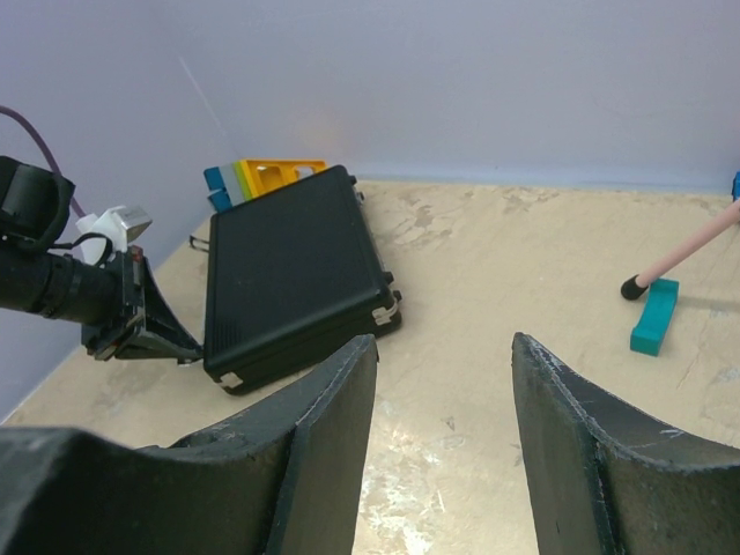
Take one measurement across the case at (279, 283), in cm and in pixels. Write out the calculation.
True size: about 20.6 cm
Edges: (206, 313), (374, 245)
Size in the image = sqrt((374 - 206)^2 + (313 - 245)^2) = 181 px
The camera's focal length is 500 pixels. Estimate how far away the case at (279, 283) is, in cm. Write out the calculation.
Depth = focal length * true size / size in the image = 500 * 20.6 / 181 = 56.9 cm
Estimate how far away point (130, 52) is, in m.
0.750
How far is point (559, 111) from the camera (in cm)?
62.5
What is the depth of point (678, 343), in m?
0.459
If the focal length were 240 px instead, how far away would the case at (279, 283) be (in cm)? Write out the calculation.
Depth = focal length * true size / size in the image = 240 * 20.6 / 181 = 27.3 cm
